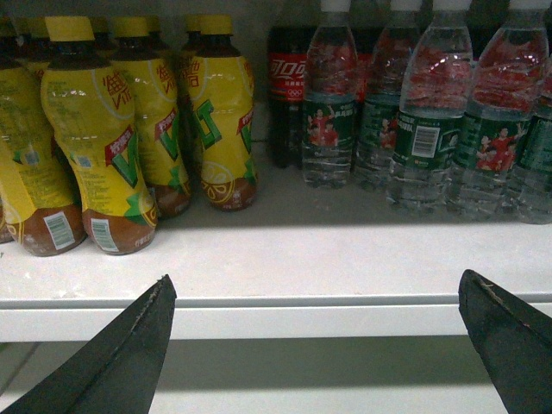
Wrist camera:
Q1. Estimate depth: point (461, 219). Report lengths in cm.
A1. Approximately 39.7 cm

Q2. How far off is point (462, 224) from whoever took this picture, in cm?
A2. Approximately 38.9 cm

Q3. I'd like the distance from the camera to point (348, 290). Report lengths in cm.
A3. Approximately 29.8 cm

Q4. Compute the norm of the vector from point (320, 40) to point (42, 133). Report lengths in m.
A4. Approximately 0.289 m

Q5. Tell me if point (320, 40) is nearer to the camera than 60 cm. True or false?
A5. True

